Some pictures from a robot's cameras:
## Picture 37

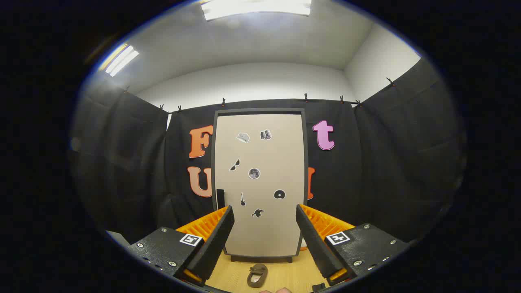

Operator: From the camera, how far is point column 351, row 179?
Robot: approx. 0.922 m
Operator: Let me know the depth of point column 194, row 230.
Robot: approx. 0.081 m
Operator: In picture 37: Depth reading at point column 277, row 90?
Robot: approx. 1.474 m
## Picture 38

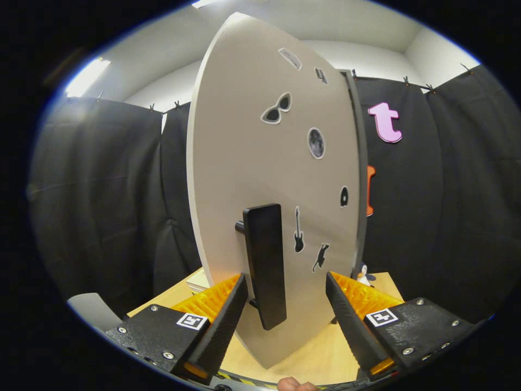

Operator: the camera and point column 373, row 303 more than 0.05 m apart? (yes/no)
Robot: yes
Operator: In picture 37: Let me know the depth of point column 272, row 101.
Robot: approx. 1.110 m
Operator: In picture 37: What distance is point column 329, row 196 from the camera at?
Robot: approx. 0.943 m
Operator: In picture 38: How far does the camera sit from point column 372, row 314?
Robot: approx. 0.060 m
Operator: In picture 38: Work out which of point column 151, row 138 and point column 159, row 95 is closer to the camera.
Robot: point column 151, row 138
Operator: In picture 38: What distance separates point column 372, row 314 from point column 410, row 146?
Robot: approx. 0.889 m
